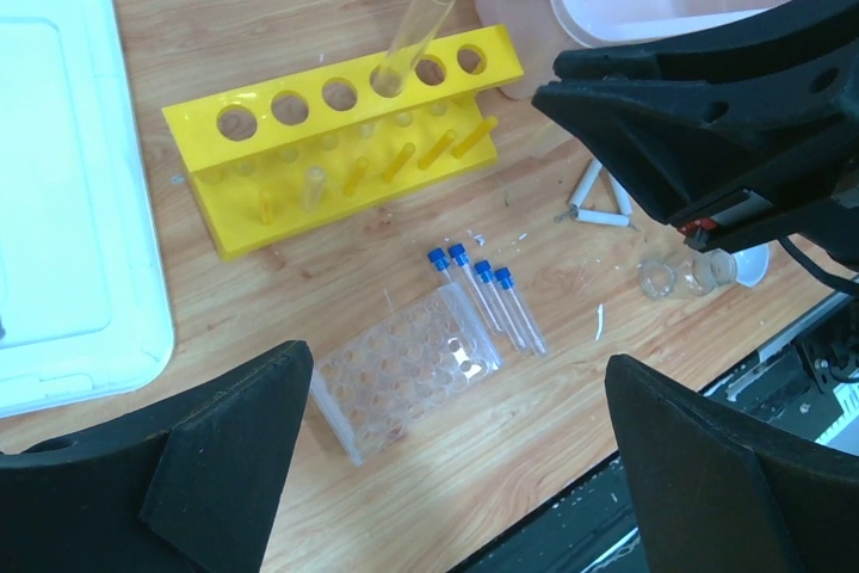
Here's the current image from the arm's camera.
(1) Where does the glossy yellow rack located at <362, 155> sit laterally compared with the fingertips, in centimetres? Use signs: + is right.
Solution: -7.8
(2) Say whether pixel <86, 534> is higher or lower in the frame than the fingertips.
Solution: lower
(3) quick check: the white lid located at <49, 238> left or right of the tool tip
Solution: left
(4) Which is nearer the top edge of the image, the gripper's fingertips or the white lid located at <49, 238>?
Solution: the white lid located at <49, 238>
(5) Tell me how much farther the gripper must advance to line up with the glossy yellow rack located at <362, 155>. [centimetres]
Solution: 25.2
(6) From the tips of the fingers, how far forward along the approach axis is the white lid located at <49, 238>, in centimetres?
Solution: 15.3
